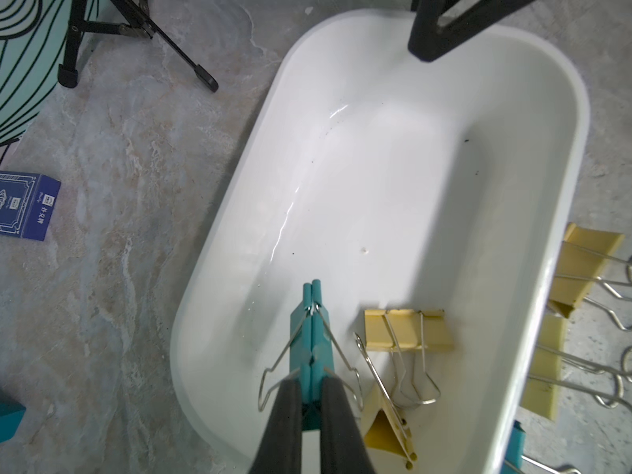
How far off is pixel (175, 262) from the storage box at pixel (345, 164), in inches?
approx. 6.5 in
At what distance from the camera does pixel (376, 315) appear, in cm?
approx. 18.2 cm
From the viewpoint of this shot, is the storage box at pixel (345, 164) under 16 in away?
yes
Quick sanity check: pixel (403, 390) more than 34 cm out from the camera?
no
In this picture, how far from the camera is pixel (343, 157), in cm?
approx. 21.5 cm
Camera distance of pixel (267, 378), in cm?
approx. 18.9 cm
